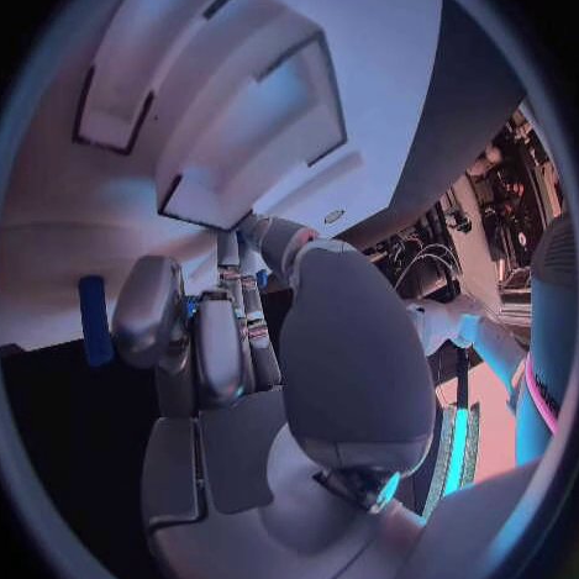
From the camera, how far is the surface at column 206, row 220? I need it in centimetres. 6.7
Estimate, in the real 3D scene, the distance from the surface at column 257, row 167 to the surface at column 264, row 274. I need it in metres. 0.164
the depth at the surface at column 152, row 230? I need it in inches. 2.8
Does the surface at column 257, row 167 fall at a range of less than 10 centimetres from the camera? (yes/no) Yes
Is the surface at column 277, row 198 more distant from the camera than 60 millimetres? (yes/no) Yes
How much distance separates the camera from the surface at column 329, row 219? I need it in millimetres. 163
